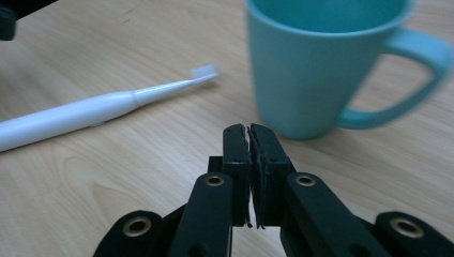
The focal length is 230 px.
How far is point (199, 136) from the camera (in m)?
0.20
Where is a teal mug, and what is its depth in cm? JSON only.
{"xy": [320, 40], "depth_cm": 10.7}
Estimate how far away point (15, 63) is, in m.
0.29
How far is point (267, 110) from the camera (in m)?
0.18
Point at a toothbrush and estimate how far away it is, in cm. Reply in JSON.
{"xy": [54, 121], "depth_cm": 20.4}
